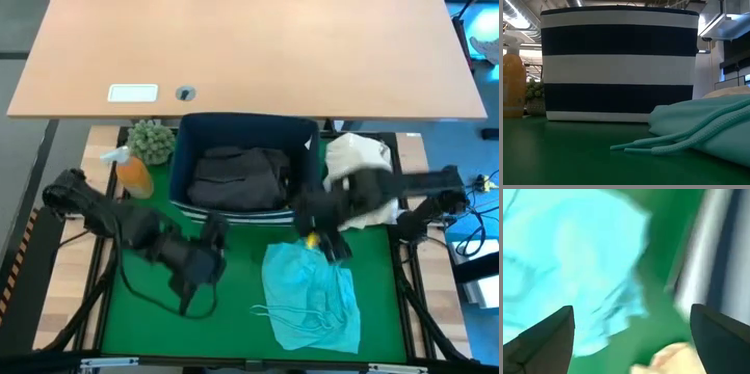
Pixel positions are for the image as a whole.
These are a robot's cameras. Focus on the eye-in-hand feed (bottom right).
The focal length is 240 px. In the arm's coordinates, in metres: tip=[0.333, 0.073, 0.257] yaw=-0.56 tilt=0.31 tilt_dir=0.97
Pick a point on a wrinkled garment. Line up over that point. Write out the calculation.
Wrinkled garment: pixel (537, 258)
Where the gripper would land: (615, 287)
Offset right in the image ≈ -0.102 m
Offset up in the image ≈ 0.037 m
Image right, in the arm's axes = (cos(yaw), sin(yaw)) = (cos(-0.56), sin(-0.56)) = (0.847, -0.531)
Image up, in the arm's axes = (-sin(yaw), cos(yaw)) = (0.531, 0.847)
Move = offset right × image right + offset up × image up = -0.102 × (0.847, -0.531) + 0.037 × (0.531, 0.847) = (-0.067, 0.086) m
Target = tip + move = (0.333, 0.073) + (-0.067, 0.086) = (0.266, 0.159) m
Length of the move = √((-0.067)² + 0.086²) = 0.109 m
Lined up before the move (within 0.02 m)? 0.109 ≥ 0.02, so no
